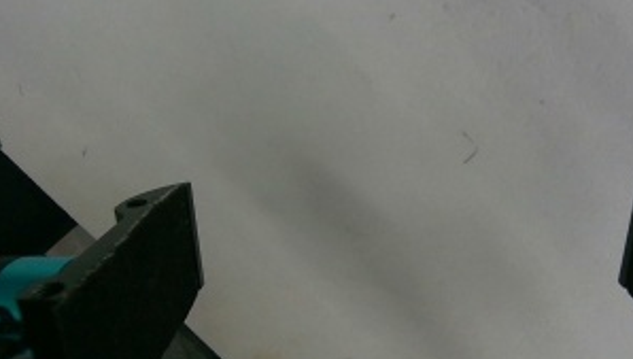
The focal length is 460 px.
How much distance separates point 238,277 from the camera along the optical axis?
0.450 feet

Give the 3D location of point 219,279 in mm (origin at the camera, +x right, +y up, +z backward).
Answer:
(-28, -29, -138)

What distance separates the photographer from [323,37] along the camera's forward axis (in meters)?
0.12

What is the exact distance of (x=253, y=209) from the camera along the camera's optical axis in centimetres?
13.2

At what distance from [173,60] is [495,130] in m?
0.09

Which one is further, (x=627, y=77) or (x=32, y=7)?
(x=32, y=7)

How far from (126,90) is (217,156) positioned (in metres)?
0.03

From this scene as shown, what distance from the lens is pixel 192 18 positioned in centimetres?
12.4

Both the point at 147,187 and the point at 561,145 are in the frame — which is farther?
the point at 147,187

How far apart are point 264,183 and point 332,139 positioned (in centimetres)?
2.3

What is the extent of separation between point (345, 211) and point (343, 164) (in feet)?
0.04

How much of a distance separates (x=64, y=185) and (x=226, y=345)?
0.218 ft

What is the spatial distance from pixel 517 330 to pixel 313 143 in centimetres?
7.9

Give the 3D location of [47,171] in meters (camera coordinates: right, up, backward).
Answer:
(-0.077, 0.002, -0.140)

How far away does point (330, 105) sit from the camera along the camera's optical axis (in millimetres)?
123

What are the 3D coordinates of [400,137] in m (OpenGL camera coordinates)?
(0.022, 0.011, -0.121)

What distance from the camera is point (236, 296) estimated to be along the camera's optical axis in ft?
0.45

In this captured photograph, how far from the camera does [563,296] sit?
0.12 m

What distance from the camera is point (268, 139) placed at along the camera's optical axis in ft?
0.42

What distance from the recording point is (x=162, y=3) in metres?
0.12
